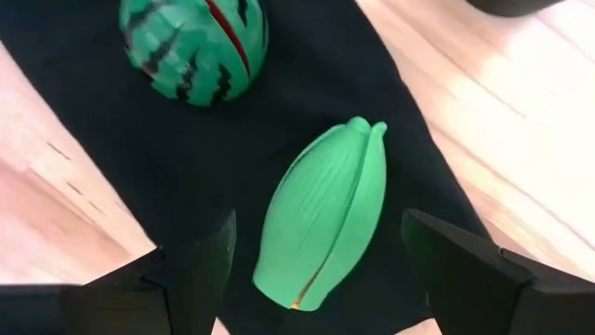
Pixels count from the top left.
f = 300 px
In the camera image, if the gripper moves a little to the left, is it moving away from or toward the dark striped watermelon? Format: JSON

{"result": "toward"}

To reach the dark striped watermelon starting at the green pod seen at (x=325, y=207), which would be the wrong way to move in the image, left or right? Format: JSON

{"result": "right"}

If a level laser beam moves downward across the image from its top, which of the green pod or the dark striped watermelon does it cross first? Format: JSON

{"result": "the dark striped watermelon"}

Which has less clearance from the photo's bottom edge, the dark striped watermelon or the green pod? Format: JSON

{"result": "the green pod"}

